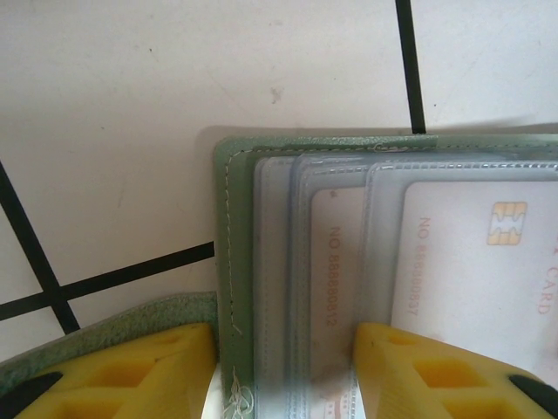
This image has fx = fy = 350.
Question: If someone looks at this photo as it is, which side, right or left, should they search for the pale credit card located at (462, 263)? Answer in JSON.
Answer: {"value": "right"}

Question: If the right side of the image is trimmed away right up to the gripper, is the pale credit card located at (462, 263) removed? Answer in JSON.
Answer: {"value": "yes"}

